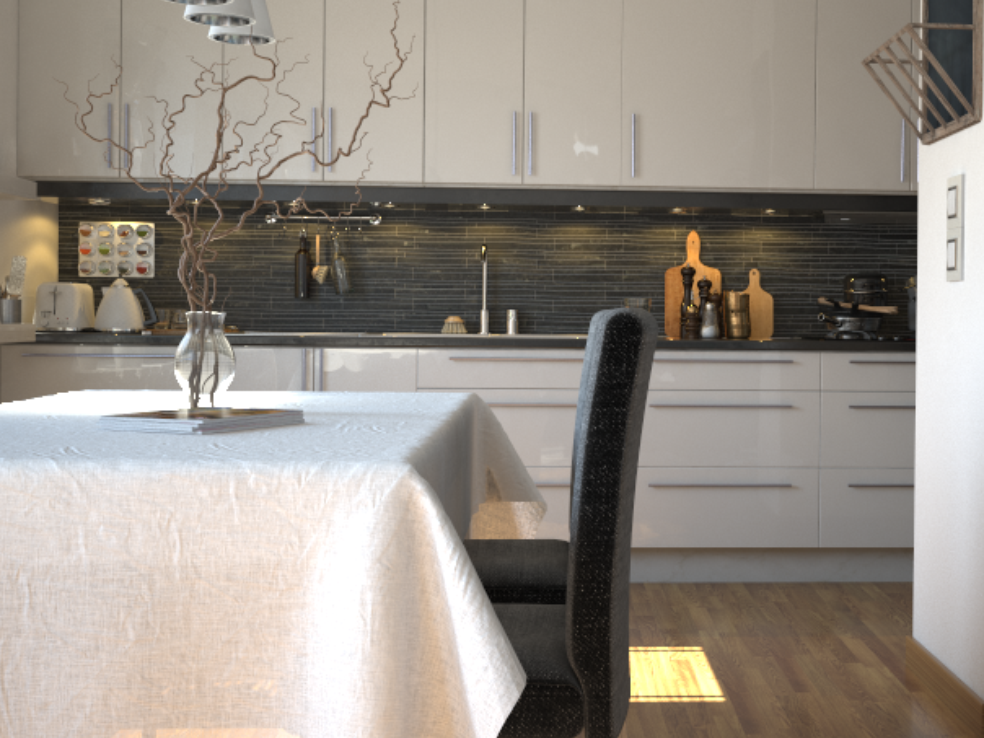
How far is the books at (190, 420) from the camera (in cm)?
235.5
